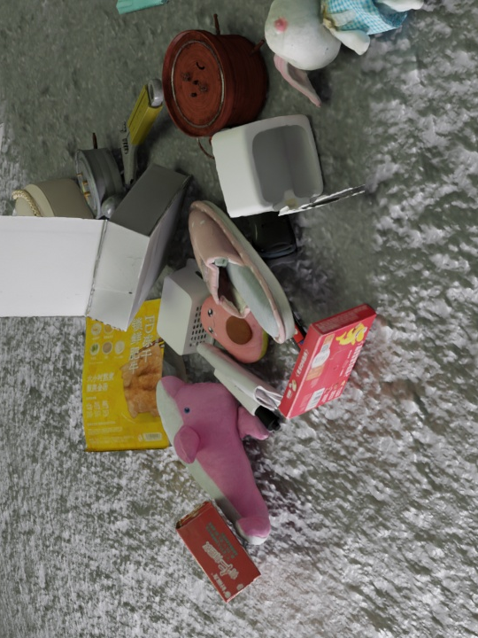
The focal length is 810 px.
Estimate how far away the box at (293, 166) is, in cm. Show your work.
Edges: (210, 140), (365, 190)
Real size ≈ 17.0 cm
Size in pixels = √((365 − 210)² + (190 − 140)²) = 163 px
Distance from the camera = focal length × real size ÷ size in pixels = 810 × 17.0 ÷ 163 = 84.5 cm
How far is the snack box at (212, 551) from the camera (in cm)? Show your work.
Edges: (190, 512), (244, 588)
Real size ≈ 12.9 cm
Size in pixels = √((244 − 190)² + (588 − 512)²) = 93 px
Distance from the camera = focal length × real size ÷ size in pixels = 810 × 12.9 ÷ 93 = 112.4 cm
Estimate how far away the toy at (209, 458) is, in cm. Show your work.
Edges: (156, 386), (270, 527)
Real size ≈ 25.0 cm
Size in pixels = √((270 − 156)² + (527 − 386)²) = 181 px
Distance from the camera = focal length × real size ÷ size in pixels = 810 × 25.0 ÷ 181 = 111.9 cm
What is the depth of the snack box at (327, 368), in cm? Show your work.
Edges: (369, 306), (285, 417)
Real size ≈ 15.6 cm
Size in pixels = √((369 − 285)² + (417 − 306)²) = 139 px
Distance from the camera = focal length × real size ÷ size in pixels = 810 × 15.6 ÷ 139 = 90.9 cm
